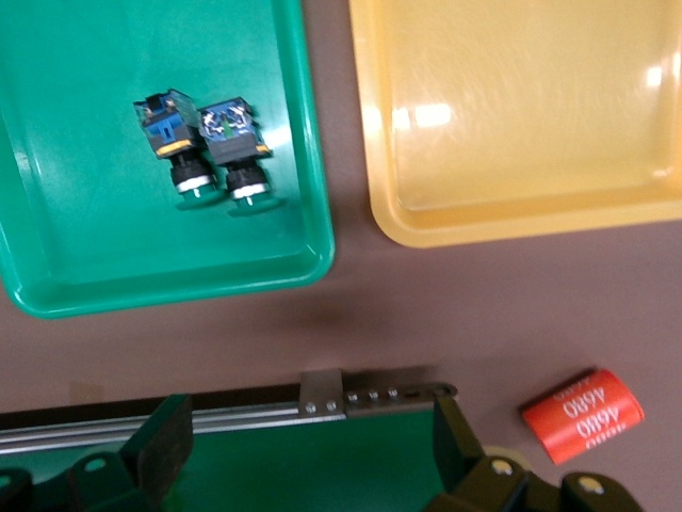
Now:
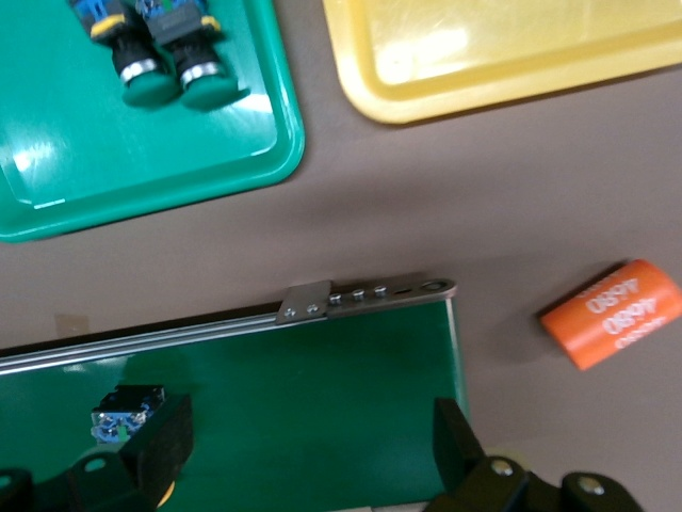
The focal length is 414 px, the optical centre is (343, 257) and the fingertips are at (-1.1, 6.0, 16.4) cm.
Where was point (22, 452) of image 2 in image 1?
out of view
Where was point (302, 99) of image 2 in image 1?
[334, 218]
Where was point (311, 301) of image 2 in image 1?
[328, 395]
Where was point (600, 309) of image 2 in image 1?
[574, 413]
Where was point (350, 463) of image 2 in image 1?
out of view
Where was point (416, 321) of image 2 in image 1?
[424, 425]
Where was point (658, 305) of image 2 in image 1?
[619, 414]
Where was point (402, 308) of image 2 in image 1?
[413, 413]
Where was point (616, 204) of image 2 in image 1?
[589, 321]
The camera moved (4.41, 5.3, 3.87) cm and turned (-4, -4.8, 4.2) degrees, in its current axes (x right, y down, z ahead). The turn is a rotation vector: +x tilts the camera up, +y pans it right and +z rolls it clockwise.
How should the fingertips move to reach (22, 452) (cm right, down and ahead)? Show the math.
In image 1: out of view, so can't triangulate
Depth: about 29.2 cm
Right of the camera: about -22.9 cm
Down from the camera: about 13.9 cm
From the fingertips = (right, down, depth) - fingertips = (-22.9, 13.9, 29.2) - (-1.1, 6.0, 16.4) = (-21.8, 7.9, 12.8) cm
Between the fingers? no
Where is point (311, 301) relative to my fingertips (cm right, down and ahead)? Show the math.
In image 1: (328, 395)
Lens distortion: small
With the camera's turn undone = (328, 395) rotated by (4, 4.8, -4.2) degrees = (372, 363)
Shift in y = 363 - 301 = 62 px
Pixels from centre = 363 - 257 = 106 px
Depth = (focal length * move down - pixels from centre * move ahead) / shift = (414 * 5.3 - 106 * 3.87) / 62 = (2194.2 - 410.22) / 62 = 1783.98 / 62 = 28.8 cm
Right of the camera = (x - centre x) * depth / focal length = (311 - 343) * 28.8 / 414 = -2.2 cm
Down from the camera = (y - centre y) * depth / focal length = (301 - 257) * 28.8 / 414 = 3.1 cm
From the fingertips = (right, down, depth) - fingertips = (-2.2, 3.1, 28.8) - (-1.1, 6.0, 16.4) = (-1.1, -2.9, 12.4) cm
Between the fingers? no
